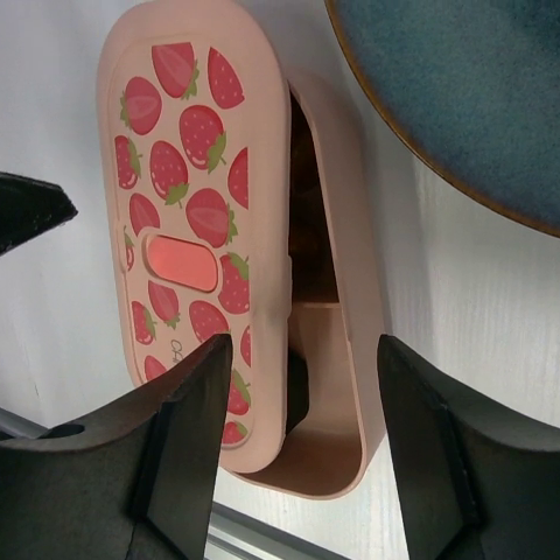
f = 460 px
From the camera's perspective, if the gripper moves sideways to knock the lid aside, is the gripper side farthest from the lid its left or right?
Answer: right
To come at the lid from its side facing the gripper, should you approach it from its left or right, in the camera's view?
Answer: right
